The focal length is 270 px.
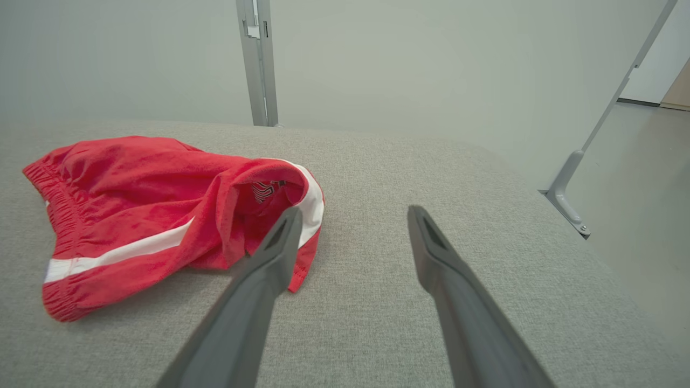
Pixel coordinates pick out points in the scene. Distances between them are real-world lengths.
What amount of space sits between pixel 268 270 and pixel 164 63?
76.9 cm

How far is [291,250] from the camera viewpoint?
9.3 cm

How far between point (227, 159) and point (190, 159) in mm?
29

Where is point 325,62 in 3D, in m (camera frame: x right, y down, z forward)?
(-0.044, -0.315, 0.640)

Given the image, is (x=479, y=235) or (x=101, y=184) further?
(x=479, y=235)

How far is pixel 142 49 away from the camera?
61.4 cm

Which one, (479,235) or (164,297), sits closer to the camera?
(164,297)

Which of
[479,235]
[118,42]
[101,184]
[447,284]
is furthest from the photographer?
[118,42]

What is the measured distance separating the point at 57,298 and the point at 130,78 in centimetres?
70.7

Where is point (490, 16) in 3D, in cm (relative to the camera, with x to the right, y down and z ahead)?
(32.8, -39.0, 57.3)

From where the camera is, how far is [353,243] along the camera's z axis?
0.787 feet

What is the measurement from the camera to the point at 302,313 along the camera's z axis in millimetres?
187

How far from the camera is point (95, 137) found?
1.163ft

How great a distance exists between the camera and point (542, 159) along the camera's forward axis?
759 millimetres

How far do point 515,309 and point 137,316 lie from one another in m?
0.276

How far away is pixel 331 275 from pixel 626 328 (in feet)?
0.791

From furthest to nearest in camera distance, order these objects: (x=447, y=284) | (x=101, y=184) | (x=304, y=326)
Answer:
1. (x=101, y=184)
2. (x=304, y=326)
3. (x=447, y=284)

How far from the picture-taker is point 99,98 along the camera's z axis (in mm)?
673

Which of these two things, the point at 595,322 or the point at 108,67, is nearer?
the point at 595,322

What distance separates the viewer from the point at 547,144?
73.0 centimetres

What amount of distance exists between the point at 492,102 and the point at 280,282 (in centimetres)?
76.1

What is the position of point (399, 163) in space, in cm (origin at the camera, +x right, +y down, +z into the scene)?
(7.8, -4.0, 36.6)

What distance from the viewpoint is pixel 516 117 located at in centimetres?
69.4
